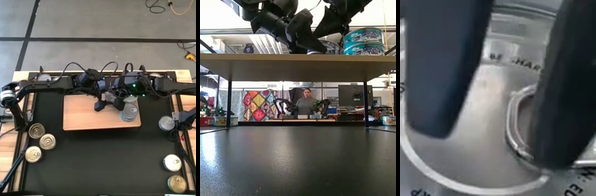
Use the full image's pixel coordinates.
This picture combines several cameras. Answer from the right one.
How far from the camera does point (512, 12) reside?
0.340 feet

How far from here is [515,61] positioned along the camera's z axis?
0.097 meters

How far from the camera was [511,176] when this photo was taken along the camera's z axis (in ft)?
0.268

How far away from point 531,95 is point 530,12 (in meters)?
0.023

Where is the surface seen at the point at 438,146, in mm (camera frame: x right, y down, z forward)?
(-12, 9, 83)

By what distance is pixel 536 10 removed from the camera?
104mm

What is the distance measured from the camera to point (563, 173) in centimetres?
8.3

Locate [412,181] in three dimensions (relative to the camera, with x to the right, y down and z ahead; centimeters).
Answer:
(-1.6, 1.5, 7.9)

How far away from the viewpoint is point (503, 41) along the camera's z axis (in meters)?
0.101

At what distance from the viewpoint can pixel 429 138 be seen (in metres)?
0.084

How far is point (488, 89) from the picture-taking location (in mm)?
93
